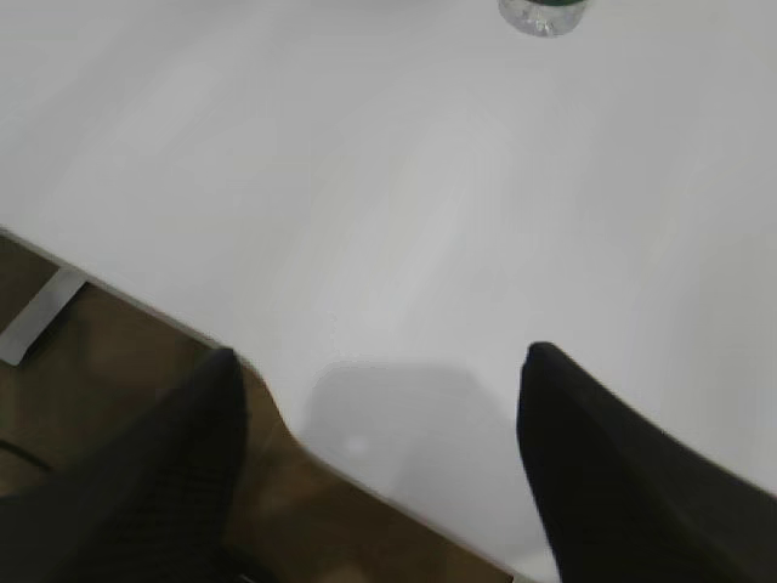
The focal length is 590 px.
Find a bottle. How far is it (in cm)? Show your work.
Position in the image: (536, 17)
Edges: (504, 18), (580, 18)
Apparent span = 580 - 504 = 76 px
Actual span ≈ 4.8 cm
Distance = focal length · actual span / apparent span = 590 · 4.8 / 76 = 37.3 cm
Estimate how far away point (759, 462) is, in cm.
26.8
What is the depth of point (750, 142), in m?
0.350
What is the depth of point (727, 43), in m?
0.387
